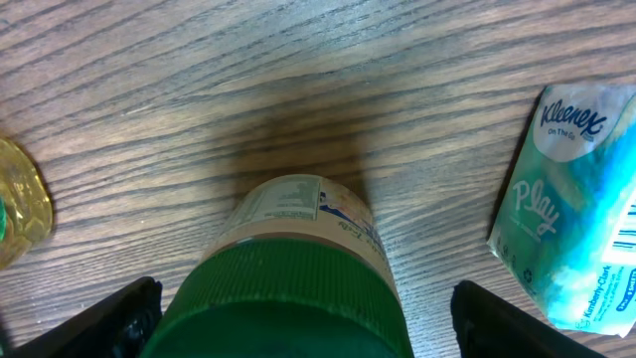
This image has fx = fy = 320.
Prompt: Select farther or closer: relative to the camera, which way must the green ribbed lid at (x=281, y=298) move to reach the teal packet?
(1) closer
(2) farther
Response: (2) farther

Prompt: When the green ribbed lid is moved to the teal packet, does it go right or left in the photo?
(1) right
(2) left
Response: (1) right

